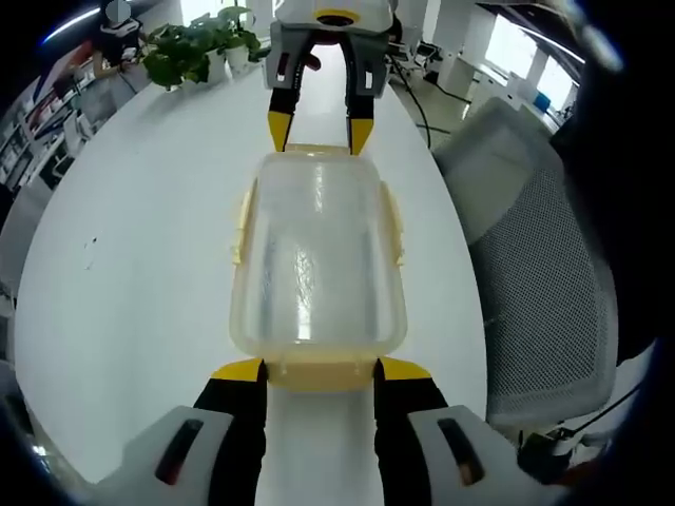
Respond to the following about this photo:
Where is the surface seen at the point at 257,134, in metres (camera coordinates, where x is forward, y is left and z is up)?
(0.334, 0.126, 0.211)

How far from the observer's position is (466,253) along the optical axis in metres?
0.26

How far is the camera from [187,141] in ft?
1.07

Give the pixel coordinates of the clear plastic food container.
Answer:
(316, 258)

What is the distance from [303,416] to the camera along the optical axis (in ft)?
0.53

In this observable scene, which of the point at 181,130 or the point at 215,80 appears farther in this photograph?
the point at 215,80

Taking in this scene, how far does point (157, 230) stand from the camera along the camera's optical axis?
0.24m

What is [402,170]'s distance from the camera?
314mm

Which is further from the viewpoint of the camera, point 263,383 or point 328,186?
point 328,186

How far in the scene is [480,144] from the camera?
268mm

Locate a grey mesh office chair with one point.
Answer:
[538,253]

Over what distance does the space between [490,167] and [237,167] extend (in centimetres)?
38.7

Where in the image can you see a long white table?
[138,285]

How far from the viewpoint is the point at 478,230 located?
0.928 feet

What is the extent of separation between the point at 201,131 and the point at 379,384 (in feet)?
1.60

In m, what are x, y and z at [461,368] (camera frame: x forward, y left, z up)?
(0.188, -0.141, -0.122)

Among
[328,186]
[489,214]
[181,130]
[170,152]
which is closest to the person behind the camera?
[328,186]

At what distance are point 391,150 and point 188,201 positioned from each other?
1.074ft

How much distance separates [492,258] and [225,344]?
345 mm

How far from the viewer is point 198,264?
0.22 meters
